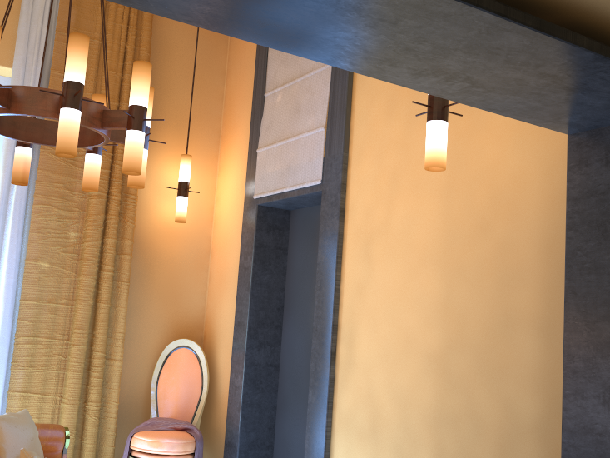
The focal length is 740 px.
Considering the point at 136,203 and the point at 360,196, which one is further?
the point at 136,203

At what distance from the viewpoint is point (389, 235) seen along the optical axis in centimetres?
409

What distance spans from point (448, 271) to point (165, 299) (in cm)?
283

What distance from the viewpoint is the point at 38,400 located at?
201 inches

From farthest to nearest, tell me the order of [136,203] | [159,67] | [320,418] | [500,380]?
[159,67], [136,203], [320,418], [500,380]

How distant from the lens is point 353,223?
439cm

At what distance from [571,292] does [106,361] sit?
12.0ft

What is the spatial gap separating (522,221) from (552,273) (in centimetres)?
29

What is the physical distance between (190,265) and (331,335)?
1937 mm

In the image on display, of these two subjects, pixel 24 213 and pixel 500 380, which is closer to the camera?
pixel 500 380

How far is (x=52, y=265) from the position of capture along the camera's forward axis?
205 inches

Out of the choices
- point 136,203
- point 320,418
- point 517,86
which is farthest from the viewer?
point 136,203

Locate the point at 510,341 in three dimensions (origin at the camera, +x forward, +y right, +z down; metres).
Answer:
(3.26, 0.90, 0.49)

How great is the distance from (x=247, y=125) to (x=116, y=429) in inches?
99.0

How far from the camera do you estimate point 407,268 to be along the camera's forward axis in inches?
154

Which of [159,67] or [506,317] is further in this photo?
[159,67]

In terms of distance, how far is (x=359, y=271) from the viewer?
4.28m

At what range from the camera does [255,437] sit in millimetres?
5229

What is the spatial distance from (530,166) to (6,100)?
233cm

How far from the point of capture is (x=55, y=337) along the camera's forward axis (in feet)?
17.1

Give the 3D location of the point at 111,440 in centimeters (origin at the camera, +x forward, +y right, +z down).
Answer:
(529, -139, 152)

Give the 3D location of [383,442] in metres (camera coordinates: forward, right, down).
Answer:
(3.90, 0.41, 1.12)

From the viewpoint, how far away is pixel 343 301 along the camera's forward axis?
172 inches
